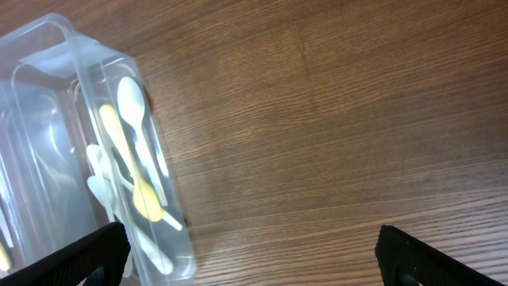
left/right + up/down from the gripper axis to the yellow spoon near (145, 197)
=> It's 13.5 centimeters left and 12.7 centimeters down.
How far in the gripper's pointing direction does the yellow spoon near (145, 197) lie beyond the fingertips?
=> 19.3 centimeters more.
